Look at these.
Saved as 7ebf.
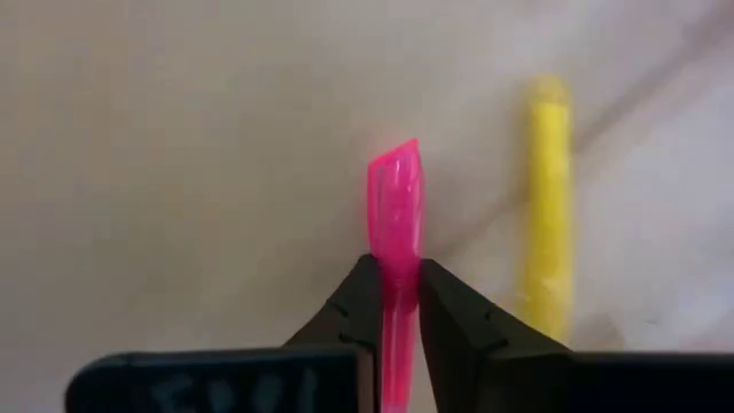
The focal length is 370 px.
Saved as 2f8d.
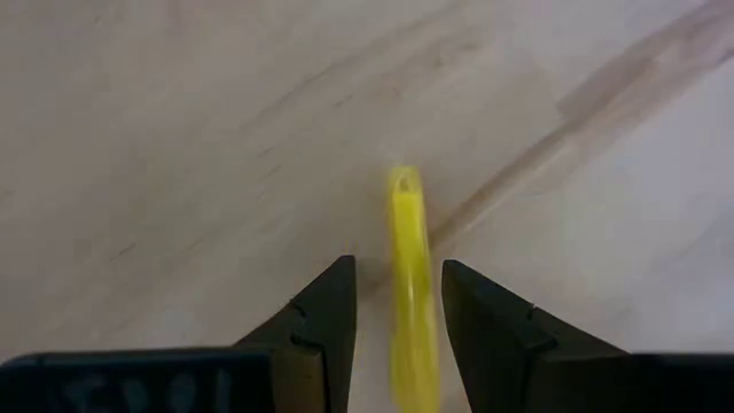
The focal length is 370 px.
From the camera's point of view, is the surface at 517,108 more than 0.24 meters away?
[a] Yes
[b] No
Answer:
b
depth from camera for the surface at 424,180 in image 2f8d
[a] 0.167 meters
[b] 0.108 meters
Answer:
b
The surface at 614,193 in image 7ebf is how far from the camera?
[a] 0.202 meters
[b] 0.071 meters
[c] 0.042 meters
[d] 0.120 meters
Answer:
d
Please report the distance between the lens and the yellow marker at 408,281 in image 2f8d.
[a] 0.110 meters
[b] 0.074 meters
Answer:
a
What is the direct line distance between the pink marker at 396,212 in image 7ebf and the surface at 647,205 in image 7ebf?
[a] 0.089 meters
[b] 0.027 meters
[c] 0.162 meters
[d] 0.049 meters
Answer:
a
